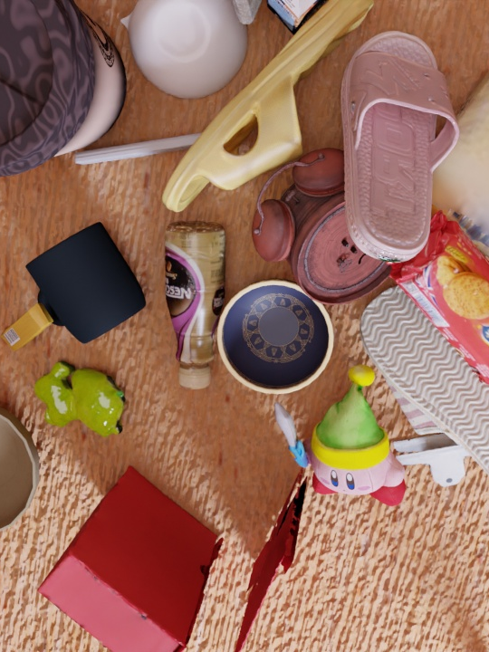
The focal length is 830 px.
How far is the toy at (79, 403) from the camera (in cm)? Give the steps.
Edge pixels: (33, 388), (124, 408)
Actual size ≈ 9.8 cm
Size in the image = √((124 − 33)² + (408 − 388)²) = 93 px
Distance from the camera = focal length × actual size ÷ size in the image = 830 × 9.8 ÷ 93 = 87.5 cm
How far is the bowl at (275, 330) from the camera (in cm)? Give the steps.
Edge pixels: (216, 337), (333, 337)
Actual size ≈ 11.7 cm
Size in the image = 333 − 216 = 117 px
Distance from the camera = focal length × actual size ÷ size in the image = 830 × 11.7 ÷ 117 = 83.0 cm
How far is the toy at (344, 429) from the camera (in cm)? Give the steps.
Edge pixels: (352, 366), (395, 506)
Actual size ≈ 14.5 cm
Size in the image = √((395 − 352)² + (506 − 366)²) = 146 px
Distance from the camera = focal length × actual size ÷ size in the image = 830 × 14.5 ÷ 146 = 82.4 cm
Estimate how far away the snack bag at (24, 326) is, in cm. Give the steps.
Edge pixels: (6, 343), (47, 311)
Actual size ≈ 5.3 cm
Size in the image = √((47 − 6)² + (343 − 311)²) = 52 px
Distance from the camera = focal length × actual size ÷ size in the image = 830 × 5.3 ÷ 52 = 84.6 cm
